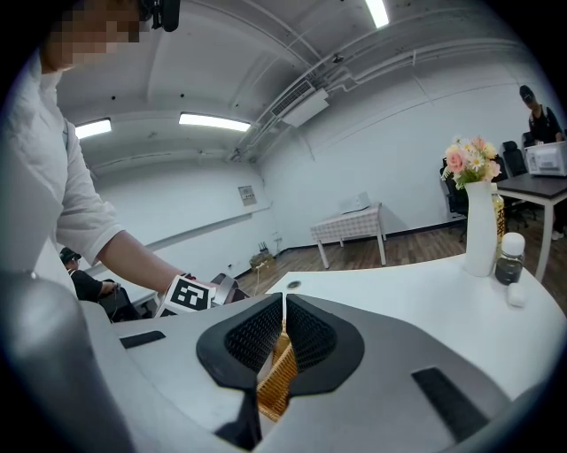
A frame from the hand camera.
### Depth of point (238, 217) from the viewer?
3.25 meters

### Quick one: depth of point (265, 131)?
2.60 meters

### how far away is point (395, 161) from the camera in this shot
1.78 meters

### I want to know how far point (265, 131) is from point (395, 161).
2.68 meters

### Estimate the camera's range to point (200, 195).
2.65 meters

